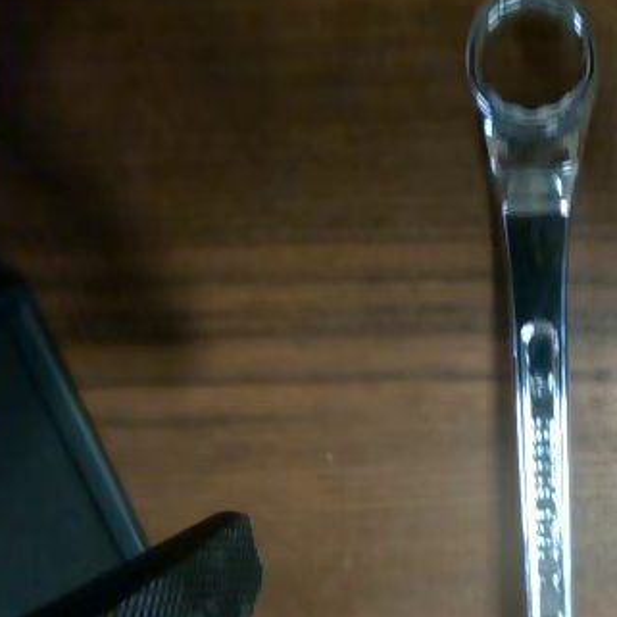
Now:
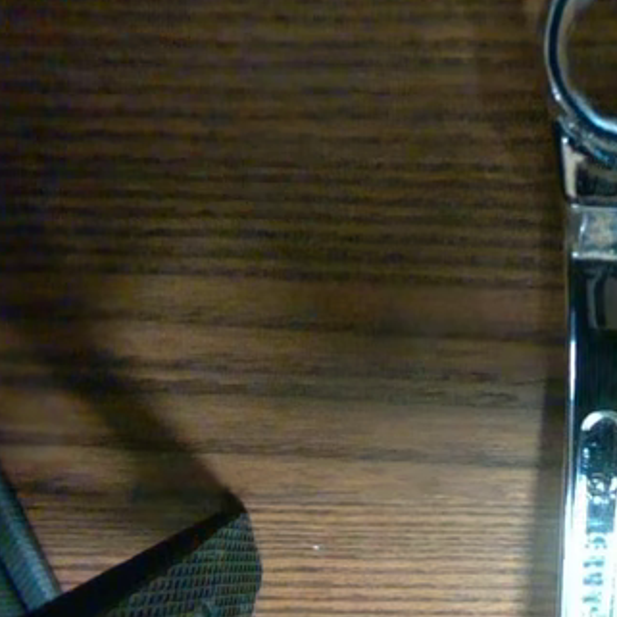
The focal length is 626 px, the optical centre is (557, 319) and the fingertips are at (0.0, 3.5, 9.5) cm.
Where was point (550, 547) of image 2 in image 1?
[511, 444]
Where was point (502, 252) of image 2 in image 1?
[457, 211]
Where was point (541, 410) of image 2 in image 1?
[494, 331]
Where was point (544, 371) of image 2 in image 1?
[494, 300]
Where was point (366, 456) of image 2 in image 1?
[365, 379]
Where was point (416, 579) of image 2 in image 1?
[410, 480]
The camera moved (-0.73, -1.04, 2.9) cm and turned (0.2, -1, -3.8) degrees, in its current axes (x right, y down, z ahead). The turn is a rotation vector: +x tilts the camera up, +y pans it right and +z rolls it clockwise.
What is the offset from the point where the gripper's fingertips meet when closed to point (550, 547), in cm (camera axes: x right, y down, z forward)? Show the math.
Same point in image 1: (511, 444)
Lens distortion: small
Corrected for the turn = (511, 444) rotated by (-0.2, 1, 3.8) degrees = (514, 443)
Parallax in y = 443 - 547 = -104 px
Pixels from centre = 443 - 319 = 124 px
Depth = (focal length · move down - pixels from centre · move ahead) / parallax = (626 · (-1.04) - 124 · 2.9) / (-104) = (-651.04 - 359.6) / (-104) = -1010.64 / (-104) = 9.7 cm
Right of the camera = (x - centre x) · depth / focal length = (550 - 557) · 9.7 / 626 = -0.1 cm
Down from the camera = (y - centre y) · depth / focal length = (547 - 319) · 9.7 / 626 = 3.5 cm
Offset = (right, down, depth) - fingertips = (-0.1, 3.5, 9.7) - (0.0, 3.5, 9.5) = (-0.1, 0.0, 0.2) cm
Between the fingers? yes
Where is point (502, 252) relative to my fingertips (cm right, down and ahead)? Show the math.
Same point in image 1: (457, 211)
Lens distortion: small
Corrected for the turn = (457, 211) rotated by (-0.2, 1, 3.8) degrees = (475, 208)
Parallax in y = 208 - 252 = -44 px
Pixels from centre = 208 - 319 = -111 px
Depth = (focal length · move down - pixels from centre · move ahead) / parallax = (626 · (-1.04) - (-111) · 2.9) / (-44) = (-651.04 - (-321.9)) / (-44) = -329.14 / (-44) = 7.5 cm
Right of the camera = (x - centre x) · depth / focal length = (502 - 557) · 7.5 / 626 = -0.7 cm
Down from the camera = (y - centre y) · depth / focal length = (252 - 319) · 7.5 / 626 = -0.8 cm
Offset = (right, down, depth) - fingertips = (-0.7, -0.8, 7.5) - (0.0, 3.5, 9.5) = (-0.7, -4.3, -2.0) cm
Between the fingers? no
